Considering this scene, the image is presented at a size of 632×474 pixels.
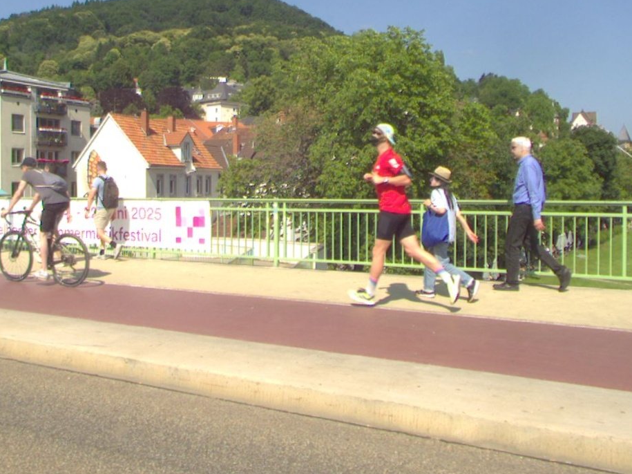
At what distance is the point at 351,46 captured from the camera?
36.5 m

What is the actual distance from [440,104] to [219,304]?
26478 mm

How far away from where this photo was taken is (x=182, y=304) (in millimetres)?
7654

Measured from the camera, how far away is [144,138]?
52.6 meters

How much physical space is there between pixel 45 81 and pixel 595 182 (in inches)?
2438

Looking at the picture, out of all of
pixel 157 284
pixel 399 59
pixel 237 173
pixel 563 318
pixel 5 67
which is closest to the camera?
pixel 563 318

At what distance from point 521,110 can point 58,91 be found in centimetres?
4105

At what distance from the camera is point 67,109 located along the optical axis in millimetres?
59352

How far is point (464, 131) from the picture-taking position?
36.8 meters

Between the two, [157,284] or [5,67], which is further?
[5,67]

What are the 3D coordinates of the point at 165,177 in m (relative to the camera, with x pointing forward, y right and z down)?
(52.77, -12.01, -4.53)

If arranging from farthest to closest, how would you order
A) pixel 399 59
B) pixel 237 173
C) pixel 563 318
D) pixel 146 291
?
pixel 237 173 → pixel 399 59 → pixel 146 291 → pixel 563 318

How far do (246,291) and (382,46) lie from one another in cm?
2618

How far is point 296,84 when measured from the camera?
36.0 meters

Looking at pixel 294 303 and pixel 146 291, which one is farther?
pixel 146 291

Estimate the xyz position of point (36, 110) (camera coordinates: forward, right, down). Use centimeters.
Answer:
(5592, -2430, -1054)

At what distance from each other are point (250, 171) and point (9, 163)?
95.7ft

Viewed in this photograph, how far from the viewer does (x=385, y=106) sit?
30.3 m

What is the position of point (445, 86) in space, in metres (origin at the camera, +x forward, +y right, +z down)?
(33.83, 6.19, -7.08)

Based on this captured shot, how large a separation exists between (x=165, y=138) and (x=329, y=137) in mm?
26832

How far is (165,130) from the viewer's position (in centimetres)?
5741

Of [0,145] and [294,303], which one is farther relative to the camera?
[0,145]

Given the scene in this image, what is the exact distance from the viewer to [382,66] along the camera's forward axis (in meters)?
31.5
